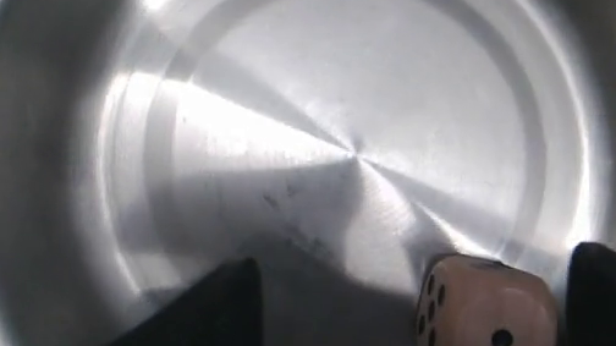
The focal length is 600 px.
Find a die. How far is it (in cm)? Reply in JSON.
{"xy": [487, 314], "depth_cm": 14.4}
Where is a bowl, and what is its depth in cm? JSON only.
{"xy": [344, 84], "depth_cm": 17.9}
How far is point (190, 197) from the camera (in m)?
0.171
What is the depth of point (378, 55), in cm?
18.1
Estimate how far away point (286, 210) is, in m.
0.174
